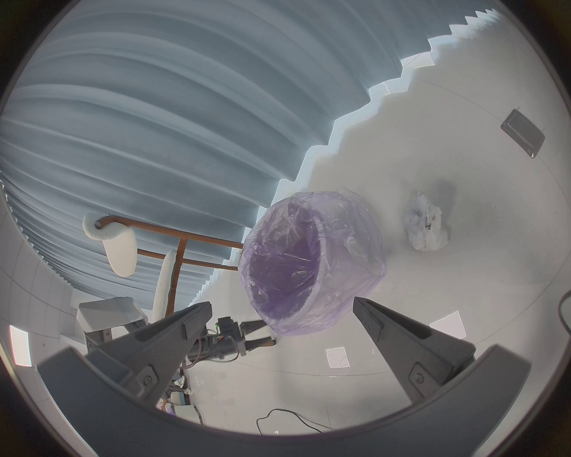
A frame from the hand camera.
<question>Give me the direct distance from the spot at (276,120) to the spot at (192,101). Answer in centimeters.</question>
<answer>about 31.0 cm</answer>
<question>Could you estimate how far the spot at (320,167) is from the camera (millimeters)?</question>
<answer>about 574 mm</answer>
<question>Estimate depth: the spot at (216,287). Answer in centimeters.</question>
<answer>about 124.4 cm</answer>
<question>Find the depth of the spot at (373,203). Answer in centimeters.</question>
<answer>about 37.9 cm</answer>
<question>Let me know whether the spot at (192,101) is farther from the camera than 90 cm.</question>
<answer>no</answer>
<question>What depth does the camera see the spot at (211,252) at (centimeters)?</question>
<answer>about 100.9 cm</answer>
